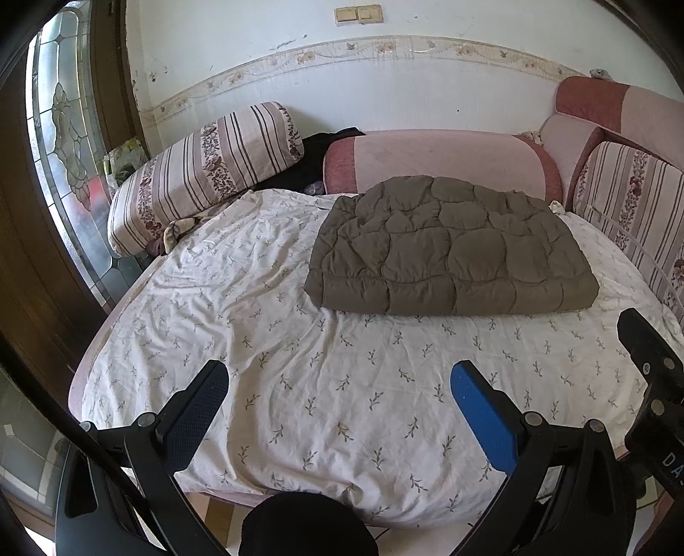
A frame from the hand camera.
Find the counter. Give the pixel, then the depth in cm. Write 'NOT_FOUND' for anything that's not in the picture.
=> NOT_FOUND
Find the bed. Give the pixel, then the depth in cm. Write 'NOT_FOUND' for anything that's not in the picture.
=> (299, 385), 32.3 cm
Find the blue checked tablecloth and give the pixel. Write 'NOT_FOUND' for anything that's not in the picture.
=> NOT_FOUND
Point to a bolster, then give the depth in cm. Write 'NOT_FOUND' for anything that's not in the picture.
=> (440, 158), 66.9 cm
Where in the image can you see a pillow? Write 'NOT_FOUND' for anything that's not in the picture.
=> (205, 171)
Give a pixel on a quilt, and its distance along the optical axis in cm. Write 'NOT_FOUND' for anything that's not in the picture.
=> (449, 252), 36.8 cm
